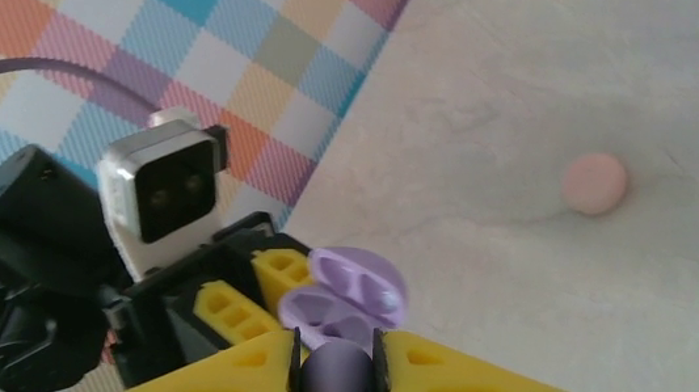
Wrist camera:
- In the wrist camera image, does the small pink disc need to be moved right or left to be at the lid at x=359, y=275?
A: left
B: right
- A: left
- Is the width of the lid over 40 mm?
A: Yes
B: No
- B: No
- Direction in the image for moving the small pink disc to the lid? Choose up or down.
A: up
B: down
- B: down
